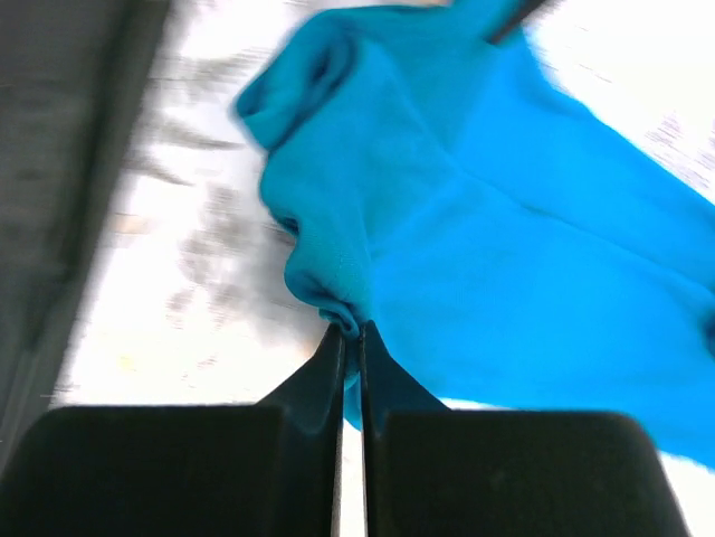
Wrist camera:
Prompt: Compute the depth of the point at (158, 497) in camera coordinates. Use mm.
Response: About 30 mm

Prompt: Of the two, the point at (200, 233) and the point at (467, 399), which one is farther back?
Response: The point at (467, 399)

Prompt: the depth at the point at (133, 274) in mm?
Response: About 194 mm

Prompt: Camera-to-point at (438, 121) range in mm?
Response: About 218 mm

